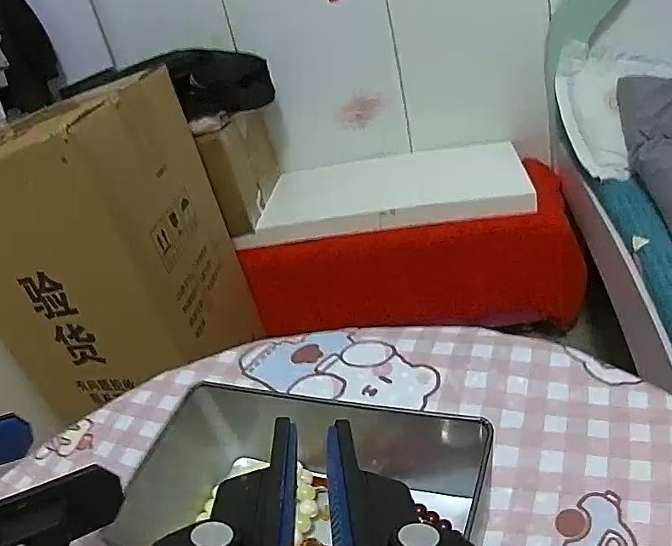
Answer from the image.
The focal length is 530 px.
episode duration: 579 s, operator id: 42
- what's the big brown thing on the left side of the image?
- It's a large cardboard box with Chinese characters printed on it.
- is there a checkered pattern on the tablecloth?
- Yes, it's checkered.
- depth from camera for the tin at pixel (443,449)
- 21.4 centimeters
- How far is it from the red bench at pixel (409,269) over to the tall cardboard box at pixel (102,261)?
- 64.0 centimeters
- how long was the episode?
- 579 s
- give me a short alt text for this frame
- Gripper jaws over a metal tray of beads on a pink checkered tablecloth, with a cardboard box and a red-covered piece of furniture behind.
